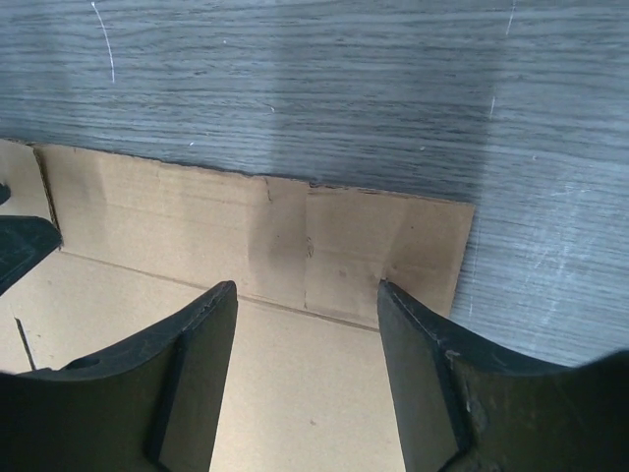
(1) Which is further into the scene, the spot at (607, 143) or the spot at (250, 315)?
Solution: Probably the spot at (250, 315).
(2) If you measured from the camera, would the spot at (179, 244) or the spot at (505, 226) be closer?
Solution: I'd say the spot at (505, 226).
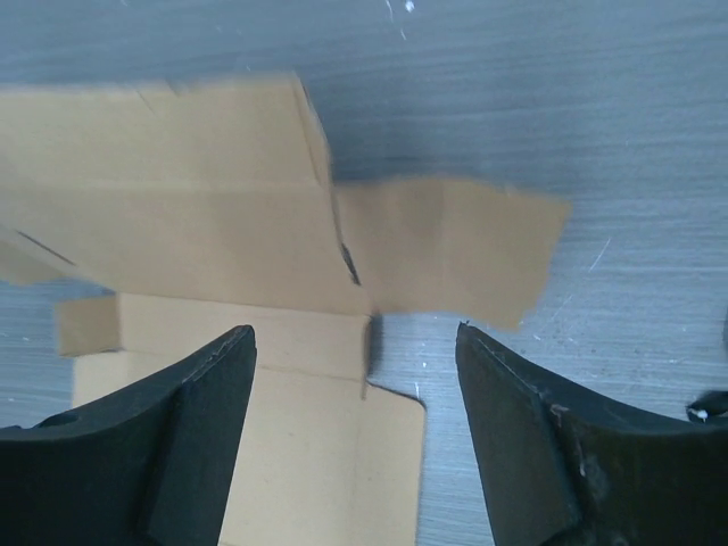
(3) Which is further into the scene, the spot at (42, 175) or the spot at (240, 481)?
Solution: Probably the spot at (240, 481).
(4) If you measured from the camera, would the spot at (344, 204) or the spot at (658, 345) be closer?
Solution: I'd say the spot at (344, 204).
